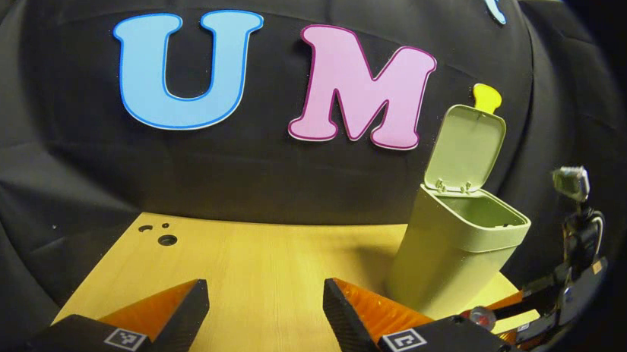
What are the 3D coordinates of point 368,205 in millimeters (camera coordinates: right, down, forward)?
(173, 103, 731)

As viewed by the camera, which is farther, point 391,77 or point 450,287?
point 391,77

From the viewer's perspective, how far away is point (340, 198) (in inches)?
27.04

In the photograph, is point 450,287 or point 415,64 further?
point 415,64

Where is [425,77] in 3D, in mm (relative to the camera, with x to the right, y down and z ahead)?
(302, -279, 536)

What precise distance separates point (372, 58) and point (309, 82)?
6.53 inches

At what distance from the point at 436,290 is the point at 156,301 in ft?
1.38

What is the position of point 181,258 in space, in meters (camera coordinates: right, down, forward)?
(-0.307, 0.230, 0.490)

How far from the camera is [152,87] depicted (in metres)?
0.39

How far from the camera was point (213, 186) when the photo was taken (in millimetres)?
572

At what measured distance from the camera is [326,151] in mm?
587

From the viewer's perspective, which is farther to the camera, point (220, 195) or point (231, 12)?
point (220, 195)

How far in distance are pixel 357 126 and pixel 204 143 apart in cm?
36.1

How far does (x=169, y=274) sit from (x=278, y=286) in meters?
0.25

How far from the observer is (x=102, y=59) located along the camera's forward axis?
12.30 inches

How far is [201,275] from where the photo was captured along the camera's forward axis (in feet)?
1.50

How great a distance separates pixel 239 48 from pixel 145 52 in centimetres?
19.7

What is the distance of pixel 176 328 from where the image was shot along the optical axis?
7.8 cm

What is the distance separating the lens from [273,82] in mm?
464

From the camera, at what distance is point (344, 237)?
2.306ft

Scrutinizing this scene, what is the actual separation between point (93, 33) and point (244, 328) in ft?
2.51
